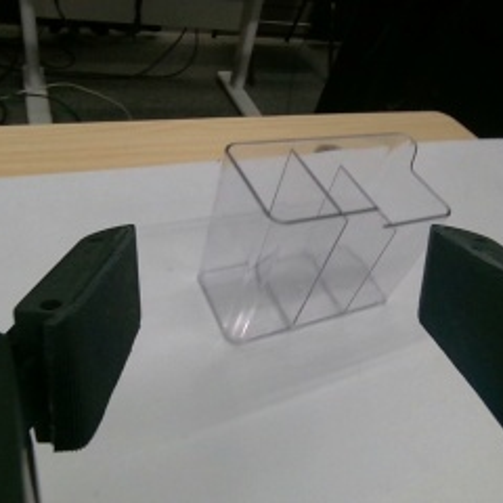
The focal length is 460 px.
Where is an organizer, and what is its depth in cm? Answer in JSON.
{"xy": [283, 225], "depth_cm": 20.3}
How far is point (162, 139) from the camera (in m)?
0.435
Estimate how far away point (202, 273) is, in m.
0.288
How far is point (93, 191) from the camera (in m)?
0.335
